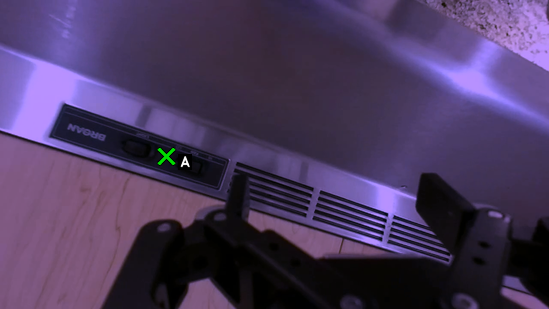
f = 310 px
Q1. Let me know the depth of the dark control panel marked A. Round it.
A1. 11 inches.

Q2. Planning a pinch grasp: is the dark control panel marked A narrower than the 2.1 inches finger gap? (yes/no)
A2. Yes.

